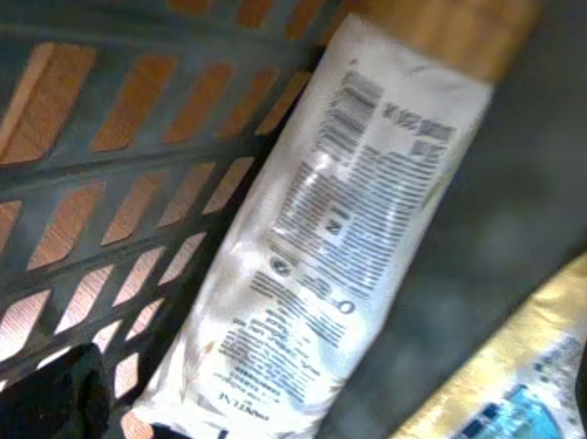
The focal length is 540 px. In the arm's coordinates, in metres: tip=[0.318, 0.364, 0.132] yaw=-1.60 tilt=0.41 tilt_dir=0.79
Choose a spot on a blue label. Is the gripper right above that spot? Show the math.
Blue label: at (518, 438)
Where the gripper would land: (416, 252)
Gap right in the picture ≈ 0.035 m
Gap up in the picture ≈ -0.071 m
Picture right, in the arm's axes = (cos(yaw), sin(yaw)) = (cos(-1.60), sin(-1.60)) = (-0.029, -1.000)
Picture up, in the arm's axes = (-sin(yaw), cos(yaw)) = (1.000, -0.029)
Move = gap right × picture right + gap up × picture up = 0.035 × (-0.029, -1.000) + (-0.071) × (1.000, -0.029) = (-0.072, -0.033) m
Target = tip + move = (0.318, 0.364) + (-0.072, -0.033) = (0.246, 0.331) m
Distance to move = √((-0.072)² + (-0.033)²) = 0.079 m
Lined up (within 0.02 m)? 0.079 ≥ 0.02, so no
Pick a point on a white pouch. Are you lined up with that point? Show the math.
White pouch: at (345, 227)
Where the gripper would land: (416, 252)
Gap right in the picture ≈ -0.020 m
Gap up in the picture ≈ 0.007 m
Picture right, in the arm's axes = (cos(yaw), sin(yaw)) = (cos(-1.60), sin(-1.60)) = (-0.029, -1.000)
Picture up, in the arm's axes = (-sin(yaw), cos(yaw)) = (1.000, -0.029)
Move = gap right × picture right + gap up × picture up = -0.020 × (-0.029, -1.000) + 0.007 × (1.000, -0.029) = (0.008, 0.020) m
Target = tip + move = (0.318, 0.364) + (0.008, 0.020) = (0.326, 0.384) m
Distance to move = √(0.008² + 0.020²) = 0.022 m
Lined up (within 0.02 m)? 0.022 ≥ 0.02, so no
